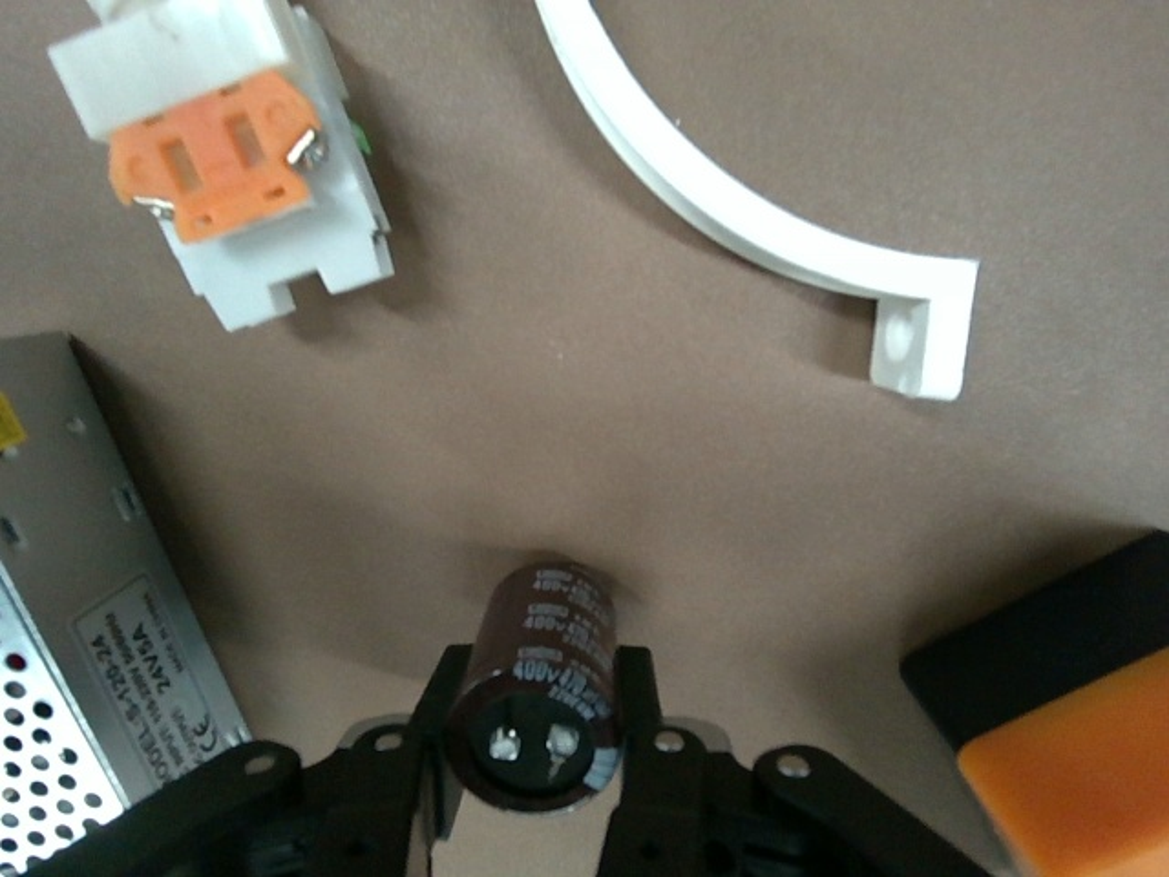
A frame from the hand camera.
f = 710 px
What width must the gripper clear to close on the capacitor, in centimetres?
Answer: 2.7 centimetres
What's the biggest dimension of the capacitor, in centimetres?
Answer: 5.0 centimetres
depth of the capacitor
In centimetres, please.
Answer: 11.9 centimetres
